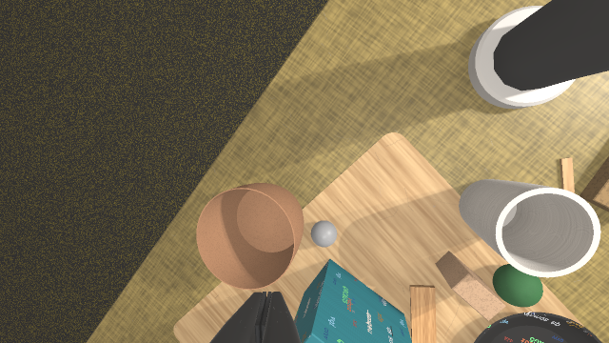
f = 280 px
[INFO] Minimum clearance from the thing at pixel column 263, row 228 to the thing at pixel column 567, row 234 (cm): 15.7
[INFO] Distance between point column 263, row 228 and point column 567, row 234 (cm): 28.3
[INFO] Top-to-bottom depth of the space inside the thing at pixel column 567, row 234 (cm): 8.8
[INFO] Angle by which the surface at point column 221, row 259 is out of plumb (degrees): 2
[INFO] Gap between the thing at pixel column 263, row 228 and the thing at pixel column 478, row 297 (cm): 14.4
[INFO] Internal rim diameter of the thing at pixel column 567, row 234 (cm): 5.8
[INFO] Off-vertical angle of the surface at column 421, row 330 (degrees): 90
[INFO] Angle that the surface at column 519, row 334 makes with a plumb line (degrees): 90
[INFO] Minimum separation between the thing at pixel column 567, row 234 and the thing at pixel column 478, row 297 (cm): 3.0
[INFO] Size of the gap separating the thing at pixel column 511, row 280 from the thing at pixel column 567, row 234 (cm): 2.8
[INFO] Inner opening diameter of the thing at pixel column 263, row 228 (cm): 9.6
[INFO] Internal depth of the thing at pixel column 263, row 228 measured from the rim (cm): 7.6
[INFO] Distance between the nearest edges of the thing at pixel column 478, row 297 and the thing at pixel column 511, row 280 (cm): 0.6
